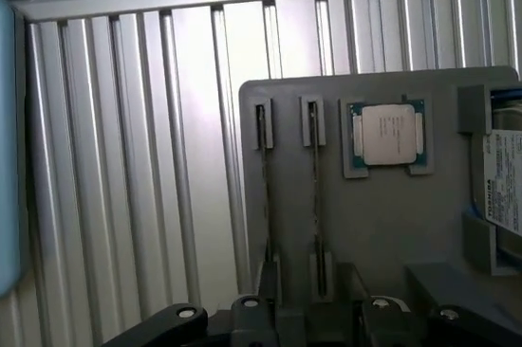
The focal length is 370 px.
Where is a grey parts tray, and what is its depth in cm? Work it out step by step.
Location: (389, 218)
Endpoints: (246, 194), (470, 181)
Span in pixels = sqrt((470 - 246)^2 + (194 - 181)^2) = 224 px
Physical span ≈ 16.7 cm
Depth = focal length * physical span / span in pixels = 370 * 16.7 / 224 = 27.6 cm
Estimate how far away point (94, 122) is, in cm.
29.0
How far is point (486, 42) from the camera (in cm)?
28.2
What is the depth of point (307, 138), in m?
0.258
